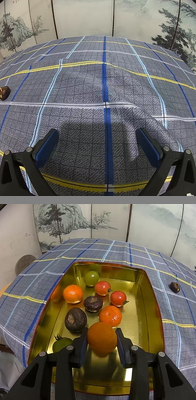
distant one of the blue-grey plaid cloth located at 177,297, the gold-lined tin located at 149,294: The blue-grey plaid cloth.
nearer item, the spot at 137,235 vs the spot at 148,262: The spot at 148,262.
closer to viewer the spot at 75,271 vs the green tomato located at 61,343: The green tomato located at 61,343.
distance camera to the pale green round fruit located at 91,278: 20.1 centimeters.
